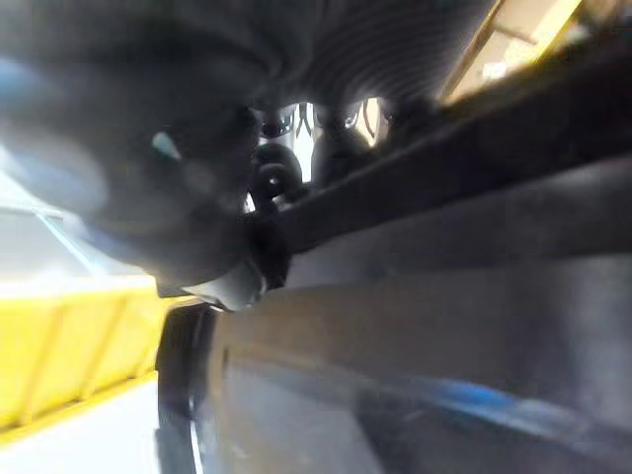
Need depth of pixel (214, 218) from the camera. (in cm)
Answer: 6.7 cm.
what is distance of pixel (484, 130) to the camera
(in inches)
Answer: 2.6 in.
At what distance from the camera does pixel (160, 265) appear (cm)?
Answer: 7.3 cm.
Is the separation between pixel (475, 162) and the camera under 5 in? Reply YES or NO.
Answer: YES.
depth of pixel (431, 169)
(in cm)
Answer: 6.8 cm.
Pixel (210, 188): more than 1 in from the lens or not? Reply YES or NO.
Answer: YES.
